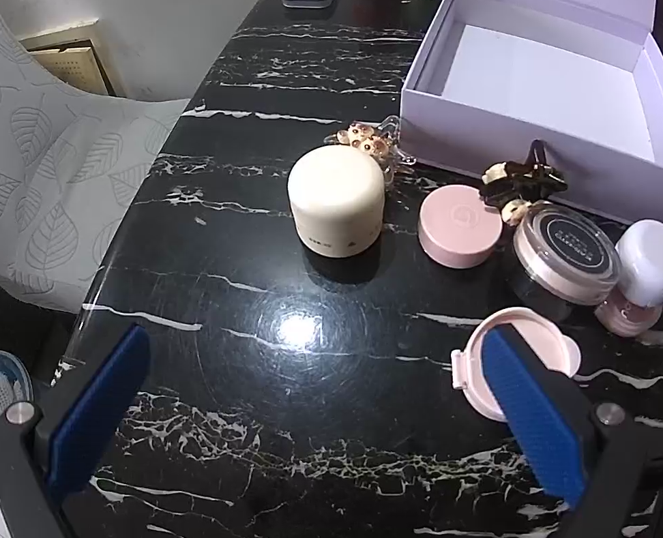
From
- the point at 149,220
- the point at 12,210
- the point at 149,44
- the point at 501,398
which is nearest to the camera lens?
the point at 501,398

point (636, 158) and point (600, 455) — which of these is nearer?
point (600, 455)

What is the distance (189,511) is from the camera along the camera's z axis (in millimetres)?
183

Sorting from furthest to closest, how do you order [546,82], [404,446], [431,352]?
[546,82]
[431,352]
[404,446]

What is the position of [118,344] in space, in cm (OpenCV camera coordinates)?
(-5.4, 2.1, 9.8)

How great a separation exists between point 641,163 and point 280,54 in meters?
0.332

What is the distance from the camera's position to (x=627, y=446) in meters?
0.061

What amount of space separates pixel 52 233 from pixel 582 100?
788 mm

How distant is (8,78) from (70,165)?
230 millimetres

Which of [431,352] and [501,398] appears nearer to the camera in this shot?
[501,398]

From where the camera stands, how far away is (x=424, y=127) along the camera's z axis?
0.846 feet

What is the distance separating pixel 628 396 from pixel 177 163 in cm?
35.2

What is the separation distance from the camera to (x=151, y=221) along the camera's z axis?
0.905 feet

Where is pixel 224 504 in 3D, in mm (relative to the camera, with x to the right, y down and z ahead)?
(-52, 123, 186)

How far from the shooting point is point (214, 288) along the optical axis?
0.248 m

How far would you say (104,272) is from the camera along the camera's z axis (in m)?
0.258

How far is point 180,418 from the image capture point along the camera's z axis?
209 mm

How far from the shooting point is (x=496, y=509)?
175mm

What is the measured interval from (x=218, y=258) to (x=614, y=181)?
10.36 inches

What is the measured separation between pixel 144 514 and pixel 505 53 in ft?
1.530

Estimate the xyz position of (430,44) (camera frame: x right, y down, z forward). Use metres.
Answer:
(0.081, -0.174, 0.290)

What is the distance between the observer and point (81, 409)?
0.242ft

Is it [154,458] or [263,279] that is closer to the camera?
[154,458]
